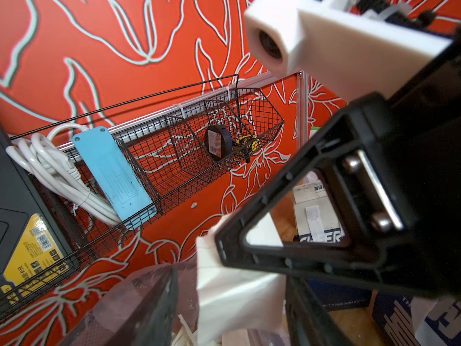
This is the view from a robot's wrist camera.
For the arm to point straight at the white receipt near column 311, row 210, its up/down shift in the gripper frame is 142 mm down.
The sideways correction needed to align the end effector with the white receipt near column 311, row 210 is 153 mm to the right.
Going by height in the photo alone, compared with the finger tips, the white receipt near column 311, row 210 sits higher.
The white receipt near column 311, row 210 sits 361 mm from the camera.
